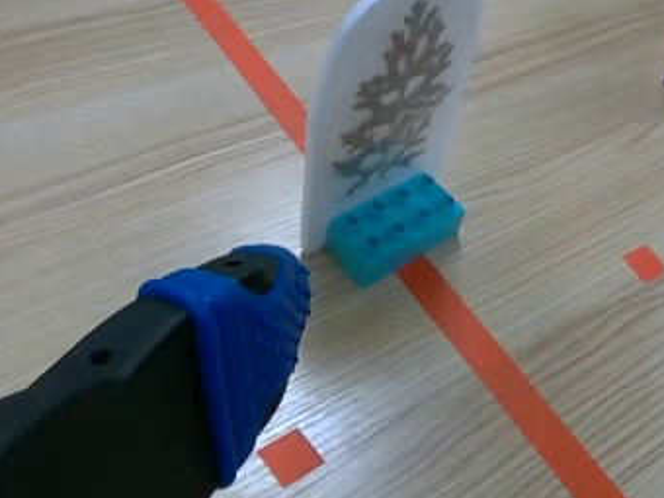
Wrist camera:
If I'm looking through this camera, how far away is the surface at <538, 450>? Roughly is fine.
about 33 centimeters
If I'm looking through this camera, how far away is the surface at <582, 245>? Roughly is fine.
about 41 centimeters
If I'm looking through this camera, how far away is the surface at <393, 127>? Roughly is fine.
about 35 centimeters
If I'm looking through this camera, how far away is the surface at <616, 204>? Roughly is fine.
about 43 centimeters
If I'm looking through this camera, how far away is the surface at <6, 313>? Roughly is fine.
about 36 centimeters
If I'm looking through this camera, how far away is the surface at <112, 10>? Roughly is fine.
about 50 centimeters
